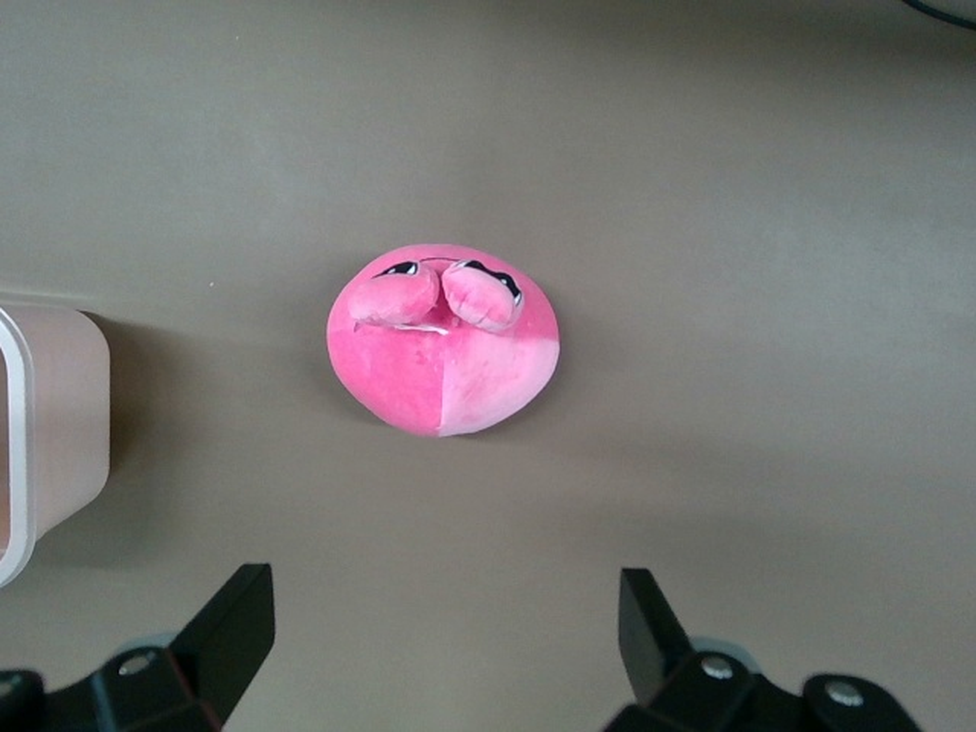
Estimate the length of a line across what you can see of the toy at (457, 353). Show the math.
Physical size ≈ 16.8 cm
Opposite edges: (368, 264), (516, 412)
Apparent size = √((516 - 368)² + (412 - 264)²) = 209 px
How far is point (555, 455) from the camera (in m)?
0.57
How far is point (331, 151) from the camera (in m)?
0.53
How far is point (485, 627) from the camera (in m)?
0.59
